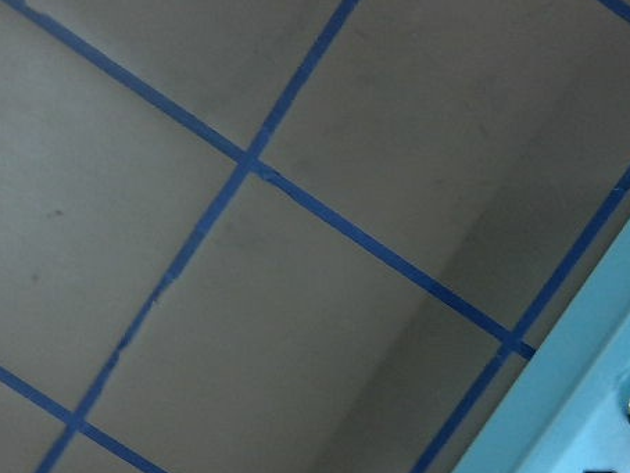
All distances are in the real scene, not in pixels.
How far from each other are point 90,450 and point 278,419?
149 millimetres

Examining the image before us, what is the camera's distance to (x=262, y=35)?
465mm

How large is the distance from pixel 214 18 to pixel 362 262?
0.207 metres

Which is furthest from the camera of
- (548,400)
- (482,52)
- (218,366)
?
(218,366)

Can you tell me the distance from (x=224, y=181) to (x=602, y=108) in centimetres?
28.2

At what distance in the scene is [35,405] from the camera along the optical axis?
0.502 metres

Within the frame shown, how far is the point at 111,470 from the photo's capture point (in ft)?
1.659

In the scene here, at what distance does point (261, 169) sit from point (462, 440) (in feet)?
0.851

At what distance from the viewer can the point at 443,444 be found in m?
0.493

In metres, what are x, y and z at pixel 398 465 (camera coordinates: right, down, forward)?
(0.066, 0.179, 0.496)

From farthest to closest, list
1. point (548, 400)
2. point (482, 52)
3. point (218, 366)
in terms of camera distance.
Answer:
point (218, 366)
point (482, 52)
point (548, 400)

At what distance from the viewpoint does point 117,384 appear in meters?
0.498

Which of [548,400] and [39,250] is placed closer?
[548,400]

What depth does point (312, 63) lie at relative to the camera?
0.466 meters

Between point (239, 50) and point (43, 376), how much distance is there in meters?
0.289

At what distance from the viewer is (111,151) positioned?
479 mm

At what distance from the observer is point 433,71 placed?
1.520 ft

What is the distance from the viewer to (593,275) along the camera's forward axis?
0.466 metres

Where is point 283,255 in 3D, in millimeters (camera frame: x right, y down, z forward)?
(-23, 15, 482)

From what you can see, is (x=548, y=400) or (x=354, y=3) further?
(x=354, y=3)

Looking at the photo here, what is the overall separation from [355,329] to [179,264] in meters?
0.142

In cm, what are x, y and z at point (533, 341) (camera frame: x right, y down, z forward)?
(16.7, 8.0, 48.2)

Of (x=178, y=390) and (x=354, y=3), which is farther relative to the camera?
(x=178, y=390)
